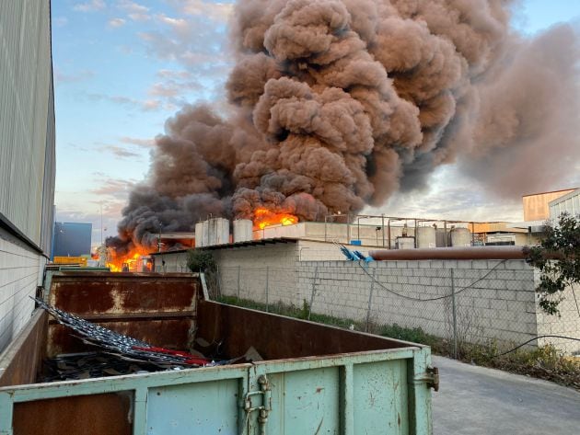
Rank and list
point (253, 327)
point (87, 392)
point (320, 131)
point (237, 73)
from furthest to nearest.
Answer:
point (237, 73), point (320, 131), point (253, 327), point (87, 392)

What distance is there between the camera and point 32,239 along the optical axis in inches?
293

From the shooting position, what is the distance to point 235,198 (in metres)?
39.1

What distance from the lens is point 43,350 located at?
223 inches

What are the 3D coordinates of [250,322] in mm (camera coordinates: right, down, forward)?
(-476, 1278, 5344)

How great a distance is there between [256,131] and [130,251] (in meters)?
20.0

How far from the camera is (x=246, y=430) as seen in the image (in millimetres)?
2309

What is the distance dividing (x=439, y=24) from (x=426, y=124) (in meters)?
10.4

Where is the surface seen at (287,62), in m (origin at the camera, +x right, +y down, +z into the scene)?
(-0.22, -14.74, 41.84)

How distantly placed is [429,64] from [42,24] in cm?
4000

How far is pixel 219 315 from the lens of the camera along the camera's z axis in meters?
6.46

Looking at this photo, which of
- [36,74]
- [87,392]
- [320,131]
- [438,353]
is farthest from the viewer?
[320,131]

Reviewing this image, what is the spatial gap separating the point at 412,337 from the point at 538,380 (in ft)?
9.66

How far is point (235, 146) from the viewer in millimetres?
48094

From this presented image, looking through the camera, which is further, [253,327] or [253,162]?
[253,162]

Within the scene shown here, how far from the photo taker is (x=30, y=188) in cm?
678

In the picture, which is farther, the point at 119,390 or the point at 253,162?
the point at 253,162

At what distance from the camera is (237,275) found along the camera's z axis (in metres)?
20.6

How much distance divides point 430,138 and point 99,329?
44.3 m

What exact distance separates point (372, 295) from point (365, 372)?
896 cm

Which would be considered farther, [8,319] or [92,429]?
[8,319]

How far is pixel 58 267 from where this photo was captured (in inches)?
664

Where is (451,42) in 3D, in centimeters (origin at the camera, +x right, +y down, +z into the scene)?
(1594, -1726, 4331)
